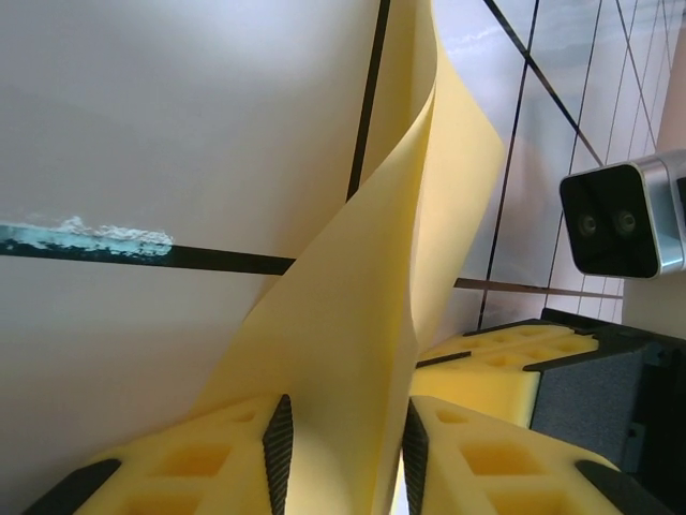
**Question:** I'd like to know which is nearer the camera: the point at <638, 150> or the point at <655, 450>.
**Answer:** The point at <655, 450>.

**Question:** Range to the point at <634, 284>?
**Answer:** 171 millimeters.

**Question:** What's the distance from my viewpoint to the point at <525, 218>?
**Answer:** 210 millimeters.

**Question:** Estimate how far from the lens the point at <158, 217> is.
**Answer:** 72 millimeters.

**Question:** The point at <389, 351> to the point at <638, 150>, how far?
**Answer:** 483 millimeters.

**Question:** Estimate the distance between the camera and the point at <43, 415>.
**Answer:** 63 millimeters.

